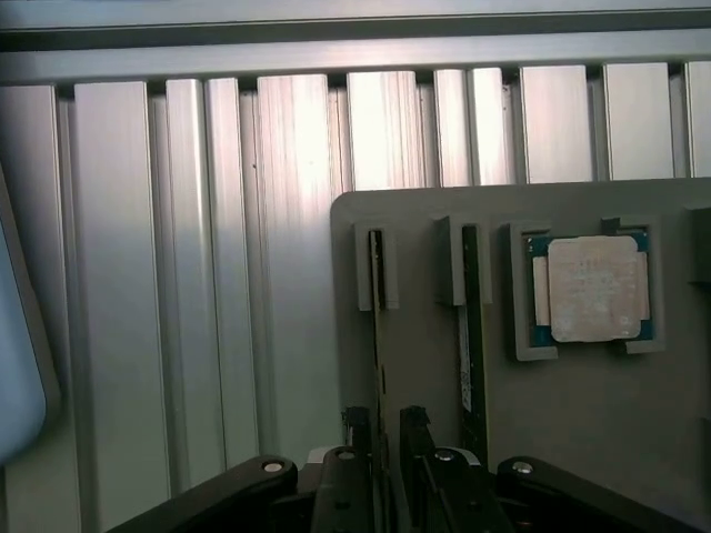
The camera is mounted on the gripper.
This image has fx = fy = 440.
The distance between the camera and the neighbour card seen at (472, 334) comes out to 170 millimetres.
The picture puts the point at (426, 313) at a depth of 189 millimetres.
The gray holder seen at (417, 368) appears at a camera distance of 188 millimetres.
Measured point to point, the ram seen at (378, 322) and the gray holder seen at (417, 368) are 35 millimetres apart.
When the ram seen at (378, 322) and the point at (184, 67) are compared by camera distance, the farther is the point at (184, 67).
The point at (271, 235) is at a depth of 194 millimetres.
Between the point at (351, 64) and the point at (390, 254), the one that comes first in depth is the point at (390, 254).
